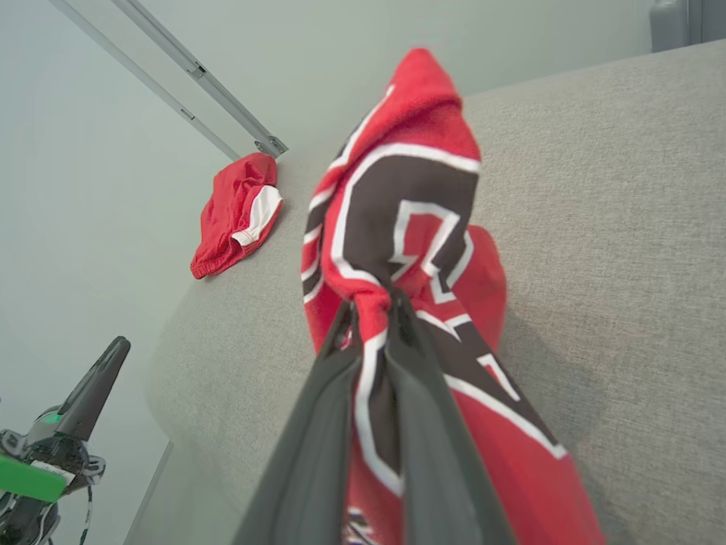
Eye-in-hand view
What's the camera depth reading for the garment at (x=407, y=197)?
3.4 inches

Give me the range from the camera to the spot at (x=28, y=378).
30.1 inches

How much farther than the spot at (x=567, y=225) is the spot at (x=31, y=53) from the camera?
19.0 inches

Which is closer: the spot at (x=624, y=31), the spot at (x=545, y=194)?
The spot at (x=545, y=194)

